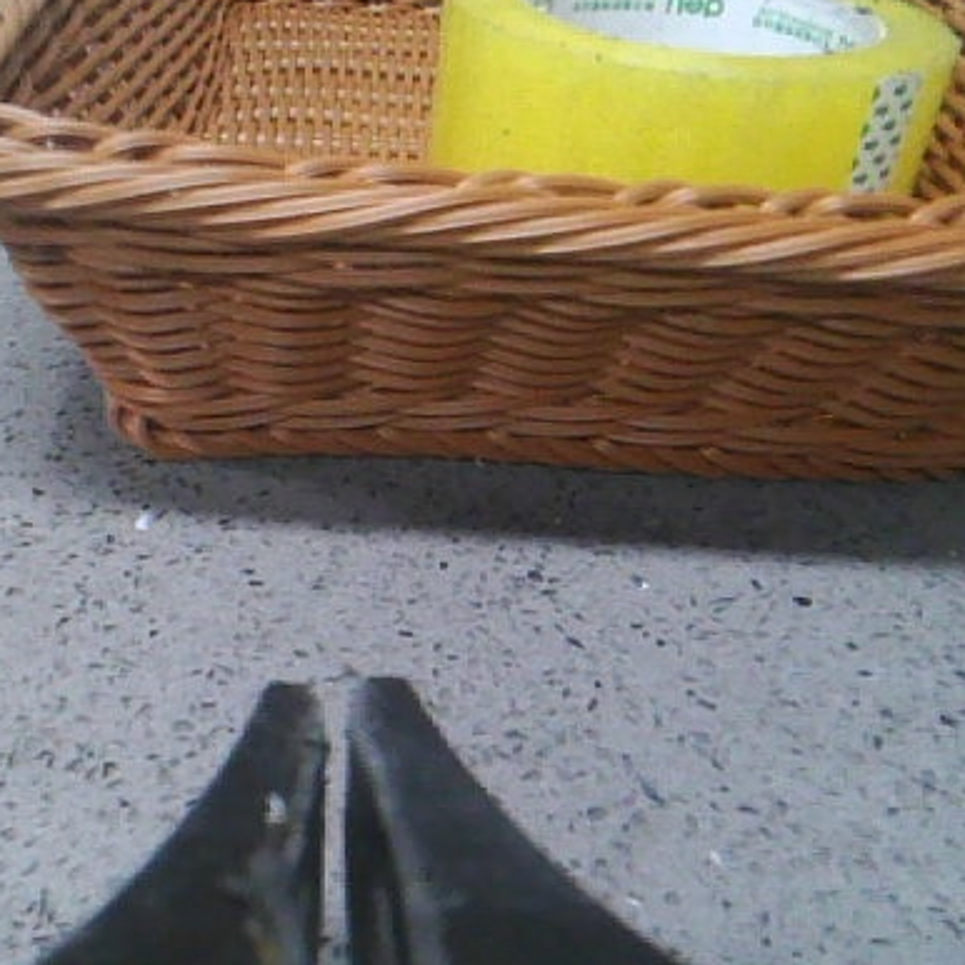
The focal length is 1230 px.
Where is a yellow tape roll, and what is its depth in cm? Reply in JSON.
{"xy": [671, 68], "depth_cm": 23.6}
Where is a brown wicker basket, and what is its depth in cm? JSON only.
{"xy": [533, 303], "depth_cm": 18.8}
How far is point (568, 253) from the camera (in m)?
0.171
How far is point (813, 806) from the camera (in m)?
0.175
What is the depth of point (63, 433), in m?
0.238
